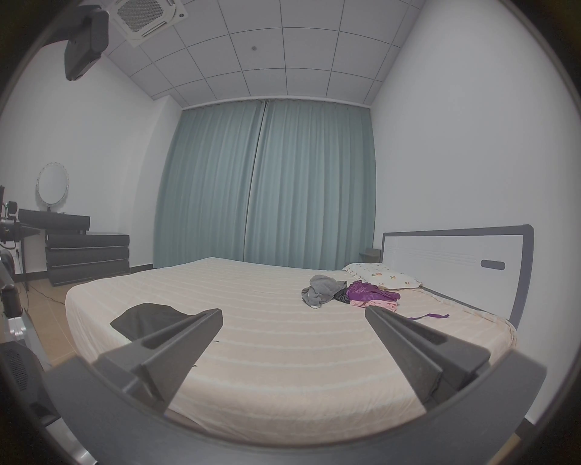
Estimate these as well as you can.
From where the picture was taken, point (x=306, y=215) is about 77.9 inches away.
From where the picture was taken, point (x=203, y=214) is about 80.2 inches away.
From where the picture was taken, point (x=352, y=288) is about 31.5 inches away.
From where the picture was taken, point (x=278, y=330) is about 19.5 inches away.
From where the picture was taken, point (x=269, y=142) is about 79.5 inches away.
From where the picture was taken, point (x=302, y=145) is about 79.0 inches away.
